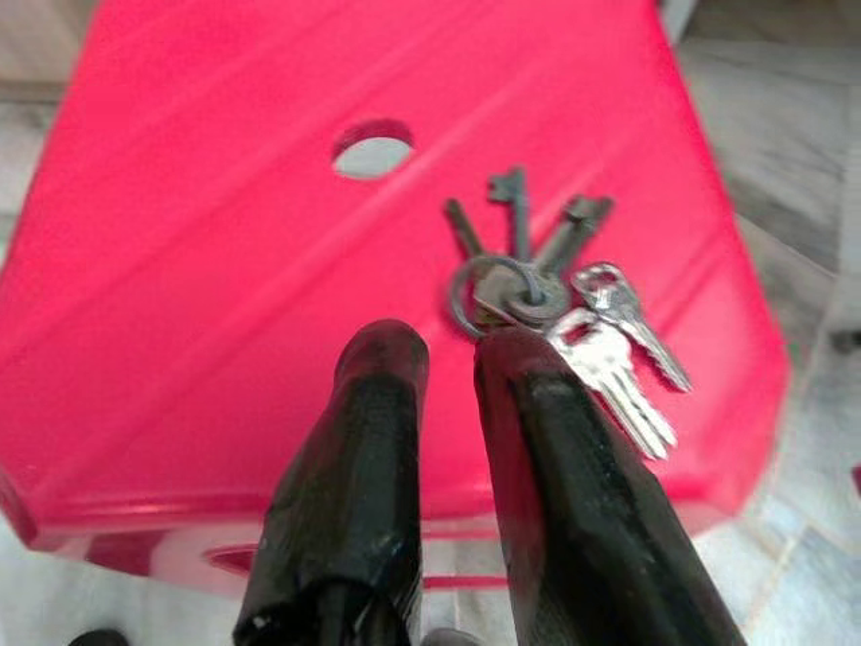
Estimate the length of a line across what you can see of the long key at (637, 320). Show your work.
True span ≈ 4.0 cm
Edges: (585, 268), (680, 363)
Apparent span = √((680 − 585)² + (363 − 268)²) = 134 px
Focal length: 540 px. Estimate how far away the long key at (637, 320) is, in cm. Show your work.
Depth = focal length × true span / apparent span = 540 × 4.0 / 134 = 16.1 cm
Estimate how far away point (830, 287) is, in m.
0.684
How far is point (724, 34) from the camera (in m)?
0.888
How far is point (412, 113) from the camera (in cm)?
22.0
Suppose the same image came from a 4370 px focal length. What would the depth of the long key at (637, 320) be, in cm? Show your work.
Depth = focal length × true span / apparent span = 4370 × 4.0 / 134 = 130.4 cm
